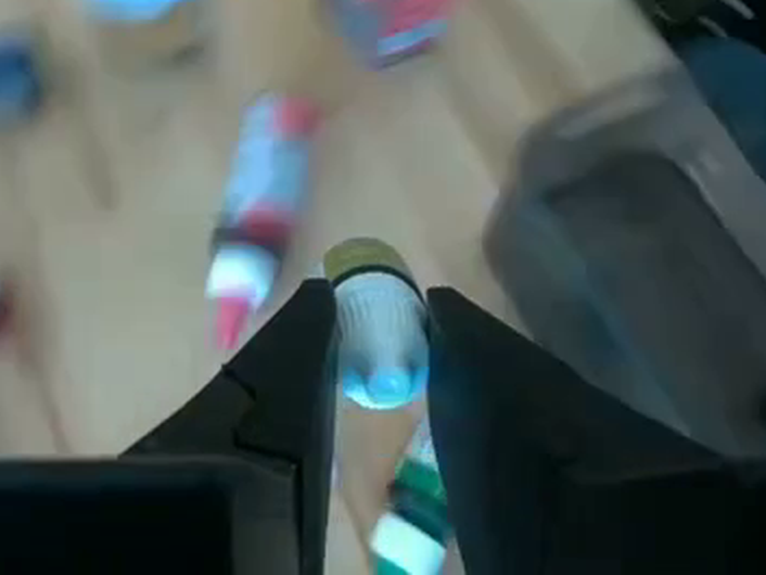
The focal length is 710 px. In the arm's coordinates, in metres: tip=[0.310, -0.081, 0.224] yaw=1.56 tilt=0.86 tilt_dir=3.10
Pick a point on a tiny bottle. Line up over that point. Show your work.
Tiny bottle: at (376, 322)
Spot straight below the gripper: (379, 313)
Error right in the picture ≈ -0.001 m
Error up in the picture ≈ -0.002 m
Picture right, in the arm's axes = (cos(yaw), sin(yaw)) = (cos(1.56), sin(1.56)) = (0.011, 1.000)
Picture up, in the arm's axes = (-sin(yaw), cos(yaw)) = (-1.000, 0.011)
Move = error right · picture right + error up · picture up = -0.001 · (0.011, 1.000) + (-0.002) · (-1.000, 0.011) = (0.002, -0.001) m
Target = tip + move = (0.310, -0.081) + (0.002, -0.001) = (0.312, -0.082) m
Distance to move = √(0.002² + (-0.001)²) = 0.002 m
Lined up already (within 0.02 m)? 0.002 < 0.02, so yes
